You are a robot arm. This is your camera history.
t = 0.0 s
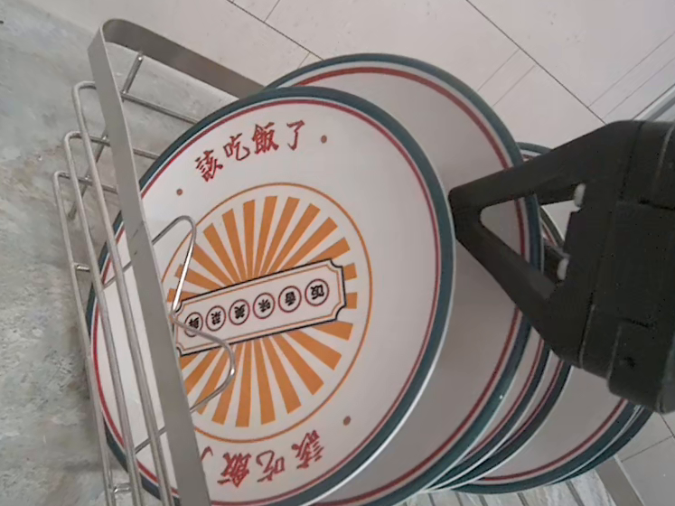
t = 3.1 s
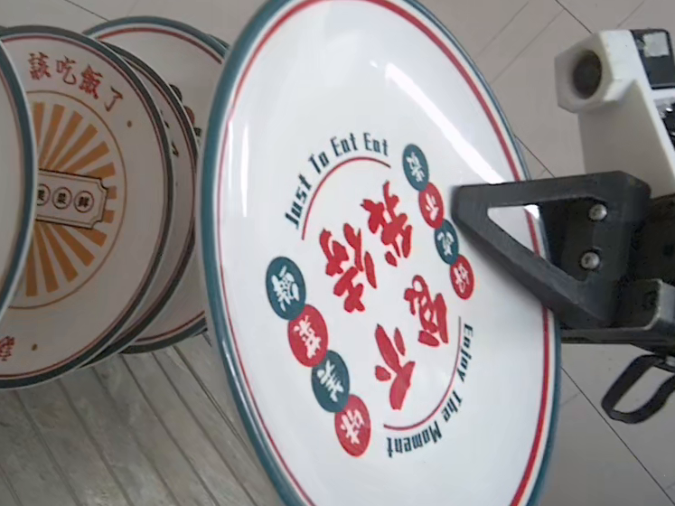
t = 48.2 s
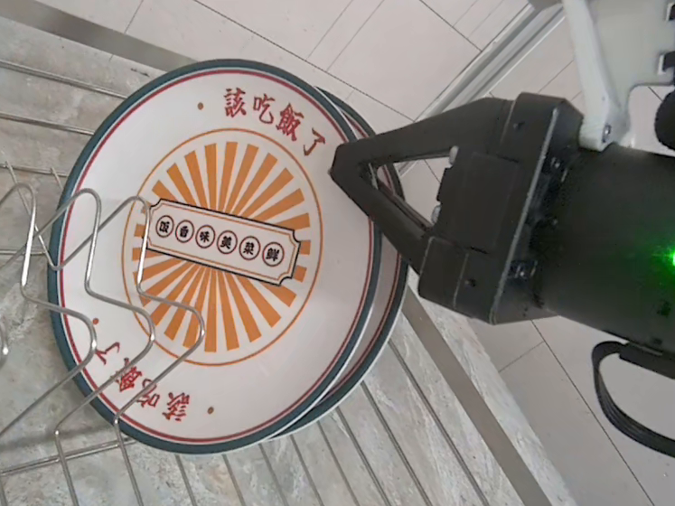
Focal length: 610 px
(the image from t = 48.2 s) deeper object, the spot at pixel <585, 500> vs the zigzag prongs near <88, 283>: spot at pixel <585, 500>
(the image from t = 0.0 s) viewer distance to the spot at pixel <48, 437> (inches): 10.2
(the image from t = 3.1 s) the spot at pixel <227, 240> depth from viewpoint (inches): 6.3
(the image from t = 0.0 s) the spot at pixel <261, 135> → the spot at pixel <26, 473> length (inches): 6.9
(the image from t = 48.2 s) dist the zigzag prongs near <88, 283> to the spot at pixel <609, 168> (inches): 9.6
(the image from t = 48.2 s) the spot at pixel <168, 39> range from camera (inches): 23.5
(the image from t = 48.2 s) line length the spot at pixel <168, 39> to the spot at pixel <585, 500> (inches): 26.4
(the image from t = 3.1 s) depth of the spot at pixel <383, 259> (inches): 8.9
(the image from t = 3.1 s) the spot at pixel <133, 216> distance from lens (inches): 11.8
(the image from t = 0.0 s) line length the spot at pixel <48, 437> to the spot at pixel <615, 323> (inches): 9.1
